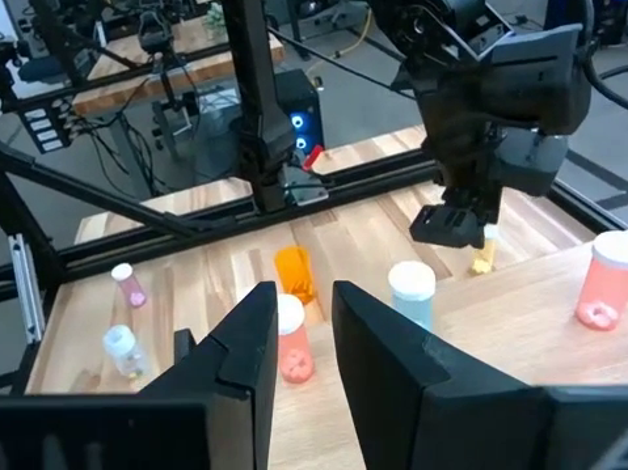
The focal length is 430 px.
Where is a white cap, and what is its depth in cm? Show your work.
Pixel: (411, 274)
Opposite edges: (388, 280), (435, 280)
Size in pixels = 435 − 388 = 47 px
Actual size ≈ 2.7 cm
Distance from the camera = focal length × actual size / size in pixels = 430 × 2.7 / 47 = 24.7 cm
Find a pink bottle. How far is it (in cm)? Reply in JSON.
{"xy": [620, 261], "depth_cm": 23.1}
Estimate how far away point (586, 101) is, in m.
0.323
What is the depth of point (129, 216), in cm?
62.9
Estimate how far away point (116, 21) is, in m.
2.529
